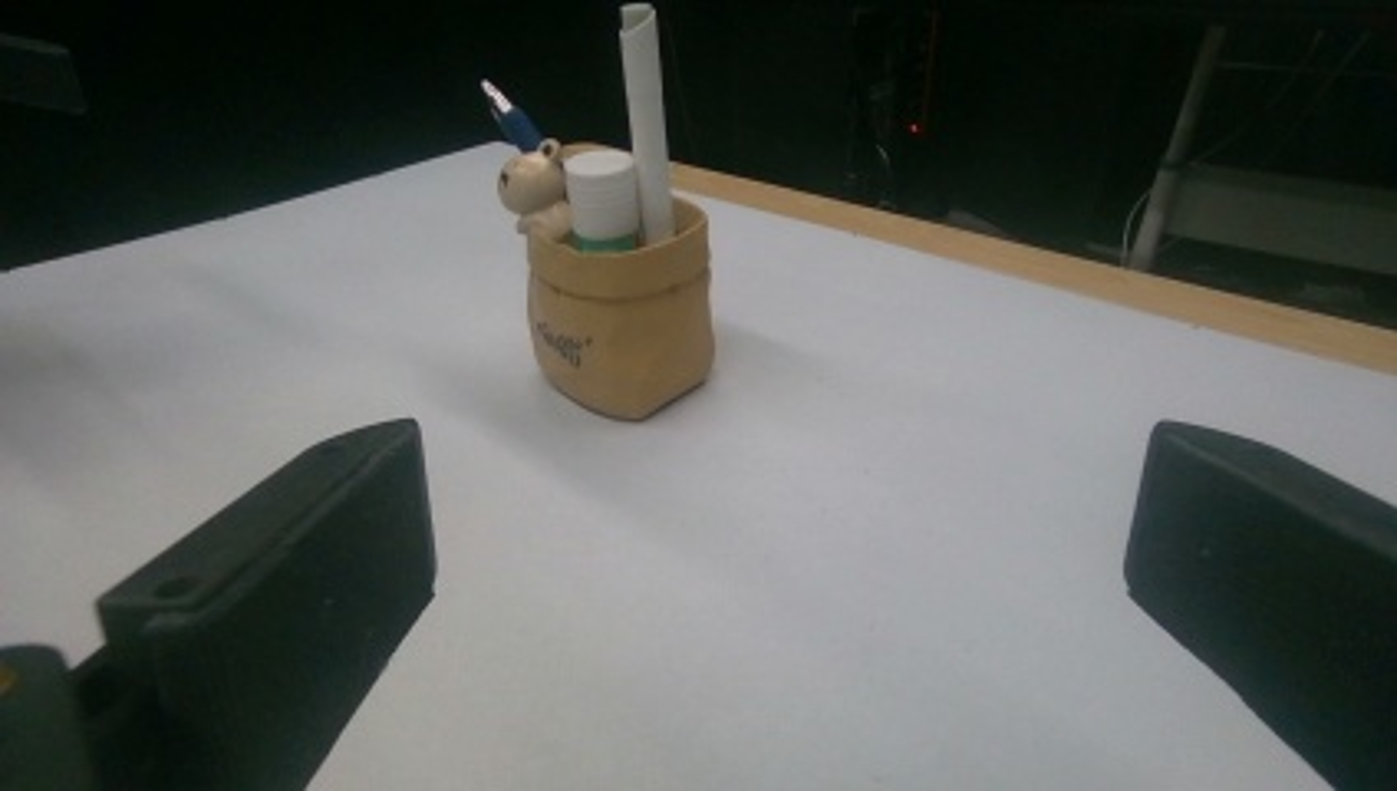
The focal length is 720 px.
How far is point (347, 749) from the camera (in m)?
0.189
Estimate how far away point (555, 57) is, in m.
1.374
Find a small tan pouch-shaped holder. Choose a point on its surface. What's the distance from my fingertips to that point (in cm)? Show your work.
Where the fingertips would meet: at (755, 437), depth ≈ 11.2 cm
Small tan pouch-shaped holder: at (617, 304), depth ≈ 27.4 cm
Ahead = object depth − fingertip depth = 27.4 − 11.2 = 16.2 cm
Right of the fingertips ≈ -4.0 cm
Down from the fingertips ≈ -4.1 cm
Total distance = √(ahead² + right² + down²) = √(16.2² + (-4.0)² + (-4.1)²) = 17.2 cm
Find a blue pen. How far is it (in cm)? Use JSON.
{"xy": [515, 126], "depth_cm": 29.8}
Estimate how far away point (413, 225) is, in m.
0.513
